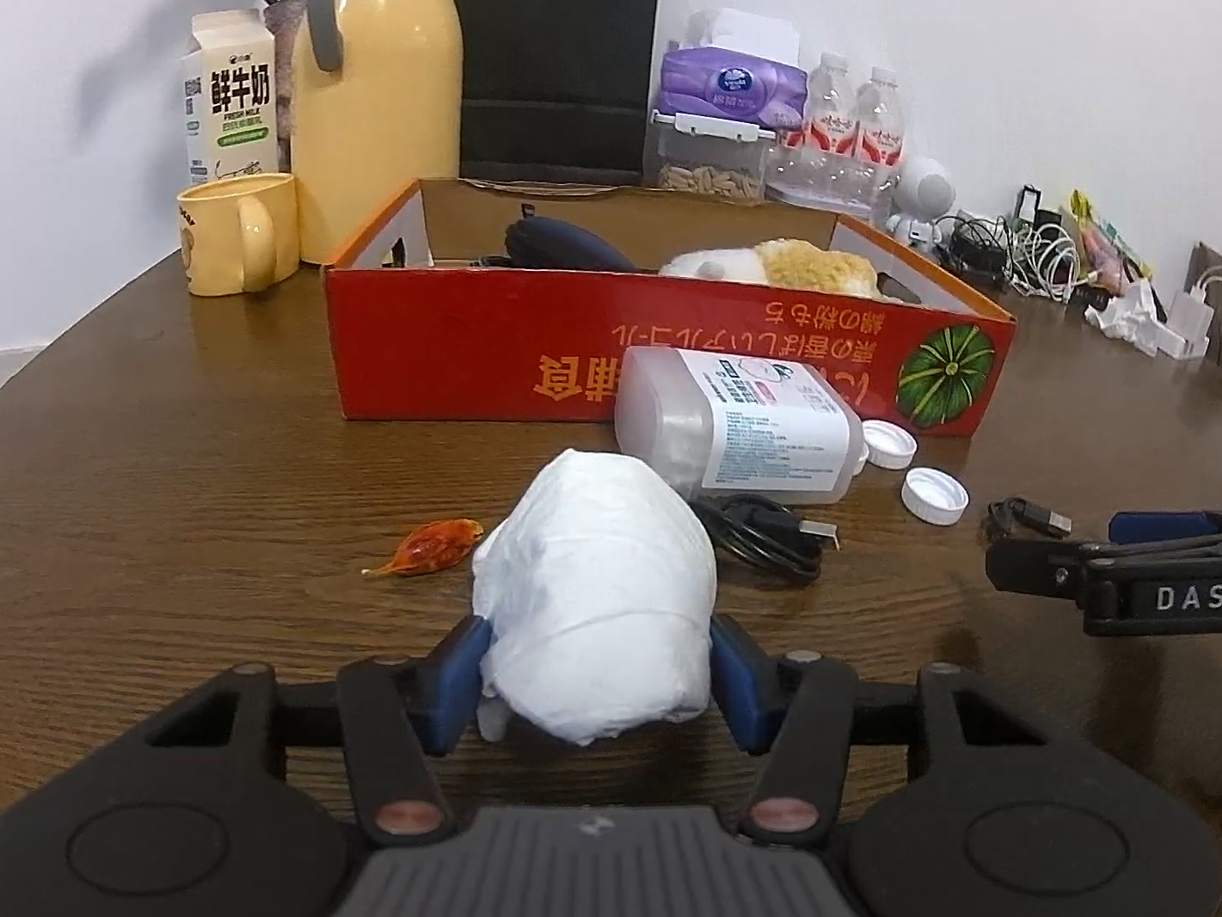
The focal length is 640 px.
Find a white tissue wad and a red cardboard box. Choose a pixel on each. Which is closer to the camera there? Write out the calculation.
White tissue wad: pixel (596, 586), depth ≈ 12.8 cm
Red cardboard box: pixel (433, 337), depth ≈ 25.0 cm
Compare the depths: 12.8 < 25.0
Answer: white tissue wad
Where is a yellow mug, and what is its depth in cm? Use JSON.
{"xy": [238, 224], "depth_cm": 37.1}
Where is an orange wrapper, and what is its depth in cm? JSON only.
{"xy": [433, 547], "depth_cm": 19.6}
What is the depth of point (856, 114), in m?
0.620
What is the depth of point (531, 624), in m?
0.125
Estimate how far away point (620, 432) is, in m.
0.259
